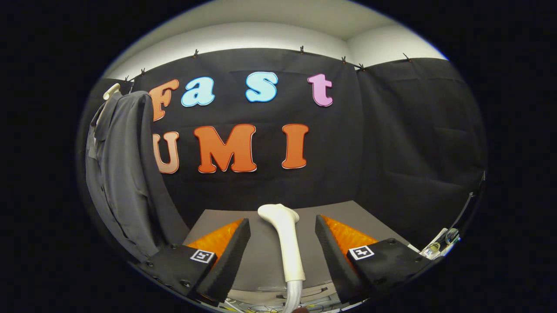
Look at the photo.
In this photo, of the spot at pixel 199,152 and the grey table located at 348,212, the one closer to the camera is the grey table located at 348,212.
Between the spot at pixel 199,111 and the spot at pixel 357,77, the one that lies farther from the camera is the spot at pixel 357,77.
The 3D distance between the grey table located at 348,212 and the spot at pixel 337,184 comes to 63.8 centimeters.
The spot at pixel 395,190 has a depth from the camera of 66.6 centimeters.
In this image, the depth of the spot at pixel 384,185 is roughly 75.0 centimeters.
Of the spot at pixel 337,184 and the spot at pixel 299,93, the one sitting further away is the spot at pixel 337,184.
